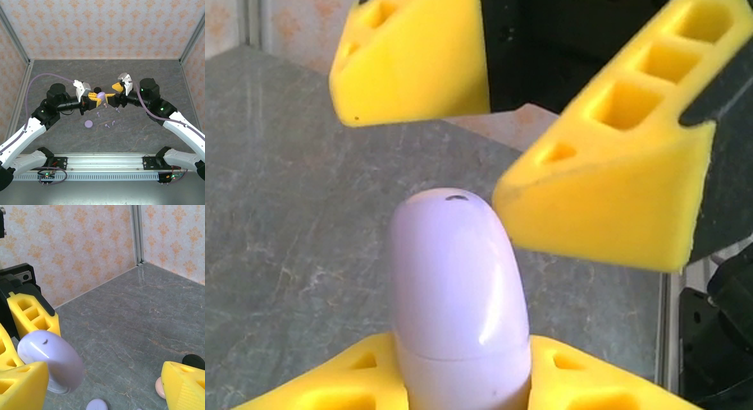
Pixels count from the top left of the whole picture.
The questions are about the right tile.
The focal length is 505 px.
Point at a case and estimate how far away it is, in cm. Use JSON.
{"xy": [455, 322], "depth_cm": 6.8}
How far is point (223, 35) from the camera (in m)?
0.81
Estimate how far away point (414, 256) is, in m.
0.07
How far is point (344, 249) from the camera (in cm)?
51.7
